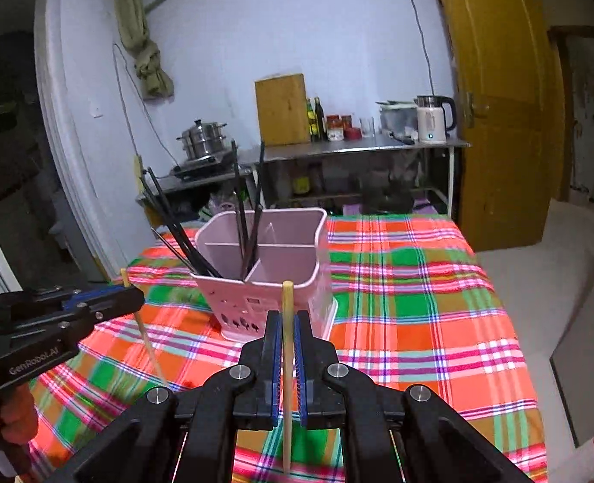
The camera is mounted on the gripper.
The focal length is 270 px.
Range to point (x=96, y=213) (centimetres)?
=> 109.2cm
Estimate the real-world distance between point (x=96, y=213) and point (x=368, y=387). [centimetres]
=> 149.2cm
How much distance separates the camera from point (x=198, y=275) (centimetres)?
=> 28.0cm
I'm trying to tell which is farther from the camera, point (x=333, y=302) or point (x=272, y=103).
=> point (x=272, y=103)
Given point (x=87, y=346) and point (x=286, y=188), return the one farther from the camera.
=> point (x=286, y=188)
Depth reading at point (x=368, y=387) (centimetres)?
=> 6.6cm
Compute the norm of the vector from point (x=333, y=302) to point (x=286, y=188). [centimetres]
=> 133.4cm
